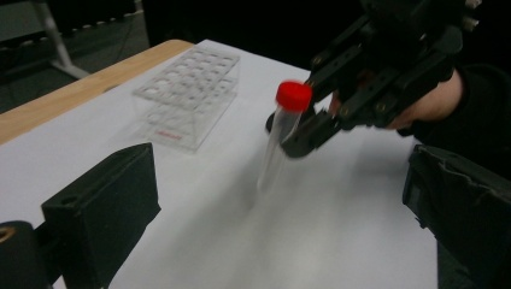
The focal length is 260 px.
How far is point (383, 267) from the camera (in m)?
0.251
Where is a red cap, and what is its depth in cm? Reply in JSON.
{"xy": [295, 92], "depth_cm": 15.6}
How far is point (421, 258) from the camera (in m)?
0.261
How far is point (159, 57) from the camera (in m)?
0.572
